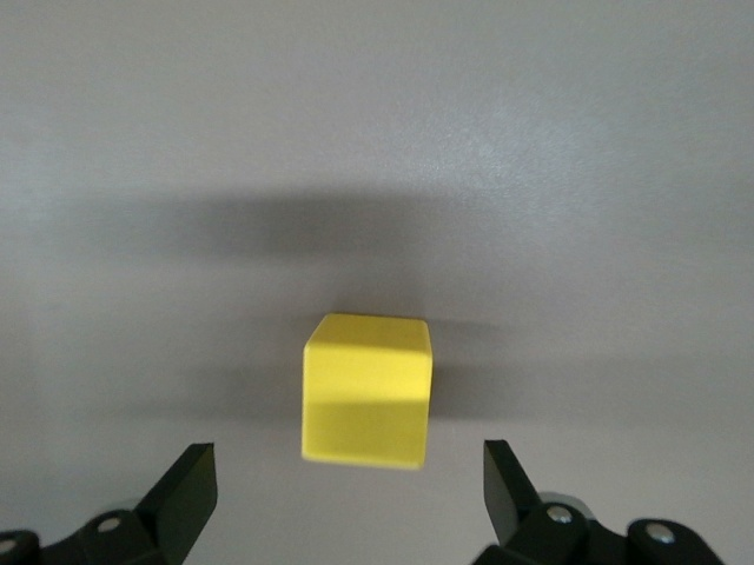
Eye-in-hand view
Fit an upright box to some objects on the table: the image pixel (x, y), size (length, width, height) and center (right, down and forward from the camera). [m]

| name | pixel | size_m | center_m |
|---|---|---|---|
| yellow block | [366, 394] | [0.053, 0.049, 0.044] | [-0.003, 0.043, 0.199] |

